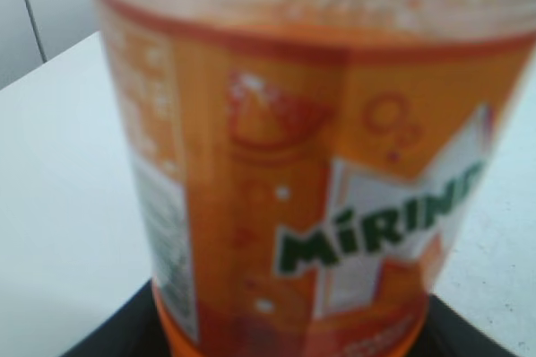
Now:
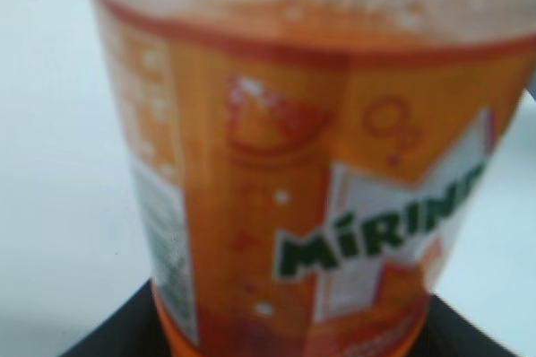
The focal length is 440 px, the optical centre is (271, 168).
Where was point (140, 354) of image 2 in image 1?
on the gripper
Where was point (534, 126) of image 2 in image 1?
out of view
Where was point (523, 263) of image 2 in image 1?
out of view
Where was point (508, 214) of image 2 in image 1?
out of view
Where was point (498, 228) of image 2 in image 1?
out of view
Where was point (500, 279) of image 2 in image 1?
out of view
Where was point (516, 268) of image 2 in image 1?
out of view
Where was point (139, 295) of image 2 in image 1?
on the gripper
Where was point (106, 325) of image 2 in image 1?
on the gripper
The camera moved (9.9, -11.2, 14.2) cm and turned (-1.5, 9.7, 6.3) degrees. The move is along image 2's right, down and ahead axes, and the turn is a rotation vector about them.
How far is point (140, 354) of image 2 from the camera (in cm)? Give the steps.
Same point in image 1: it moves with the camera, so can't triangulate
Estimated depth: about 8.4 cm
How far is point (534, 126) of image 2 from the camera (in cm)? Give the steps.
Same point in image 1: out of view, so can't triangulate
Estimated depth: about 32.2 cm
